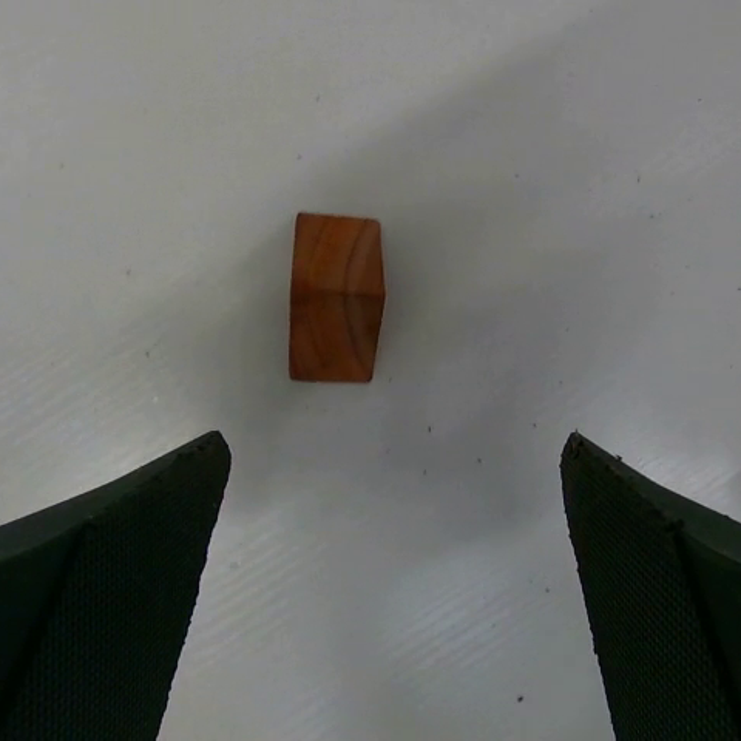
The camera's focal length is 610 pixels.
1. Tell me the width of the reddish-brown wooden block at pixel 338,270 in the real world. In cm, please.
around 3 cm
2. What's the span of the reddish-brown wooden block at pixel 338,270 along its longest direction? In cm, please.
around 6 cm
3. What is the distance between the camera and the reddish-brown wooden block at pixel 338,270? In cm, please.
around 19 cm
